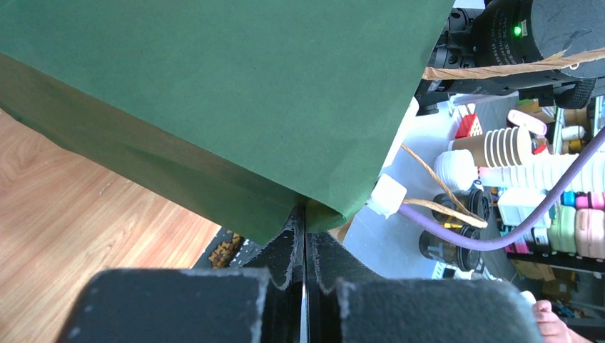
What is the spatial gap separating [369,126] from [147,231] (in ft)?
0.87

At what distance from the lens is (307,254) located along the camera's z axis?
92 millimetres

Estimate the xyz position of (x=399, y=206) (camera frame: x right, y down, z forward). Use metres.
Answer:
(0.055, 0.019, 0.186)

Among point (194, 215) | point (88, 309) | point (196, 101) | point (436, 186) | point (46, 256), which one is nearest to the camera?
point (88, 309)

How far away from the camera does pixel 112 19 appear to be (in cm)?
13.2

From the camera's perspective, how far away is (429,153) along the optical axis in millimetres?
708

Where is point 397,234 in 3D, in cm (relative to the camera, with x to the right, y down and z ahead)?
(17.5, 11.8, 60.6)

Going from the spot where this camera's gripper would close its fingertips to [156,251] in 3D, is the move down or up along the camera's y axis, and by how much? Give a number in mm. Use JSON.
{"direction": "down", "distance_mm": 59}

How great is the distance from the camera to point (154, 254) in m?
0.31

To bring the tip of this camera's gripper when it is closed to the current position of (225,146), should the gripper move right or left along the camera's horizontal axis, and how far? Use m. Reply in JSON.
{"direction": "left", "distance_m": 0.031}

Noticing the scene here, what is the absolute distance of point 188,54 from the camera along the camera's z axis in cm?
12.9

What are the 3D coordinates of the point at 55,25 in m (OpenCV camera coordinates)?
(-0.109, -0.064, 0.131)

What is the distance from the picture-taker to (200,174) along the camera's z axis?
0.15m

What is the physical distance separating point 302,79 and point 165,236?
0.839ft

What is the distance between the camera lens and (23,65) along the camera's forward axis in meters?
0.13

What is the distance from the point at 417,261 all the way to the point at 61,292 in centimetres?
59.9

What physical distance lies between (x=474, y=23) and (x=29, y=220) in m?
0.36

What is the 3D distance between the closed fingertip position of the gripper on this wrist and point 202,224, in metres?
0.23

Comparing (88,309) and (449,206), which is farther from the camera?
(449,206)

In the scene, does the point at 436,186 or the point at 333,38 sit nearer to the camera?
the point at 333,38

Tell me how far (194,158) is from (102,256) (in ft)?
0.70

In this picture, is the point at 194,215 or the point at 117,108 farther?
the point at 194,215

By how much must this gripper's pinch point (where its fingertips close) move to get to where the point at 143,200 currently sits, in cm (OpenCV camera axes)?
(-16.0, 0.8, 15.2)

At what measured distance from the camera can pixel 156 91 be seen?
0.13 metres

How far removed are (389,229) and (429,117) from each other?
0.969 ft

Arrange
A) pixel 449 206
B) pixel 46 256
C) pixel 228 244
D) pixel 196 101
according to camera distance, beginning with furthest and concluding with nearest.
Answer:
pixel 449 206 > pixel 228 244 > pixel 46 256 > pixel 196 101

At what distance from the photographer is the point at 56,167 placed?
256 mm
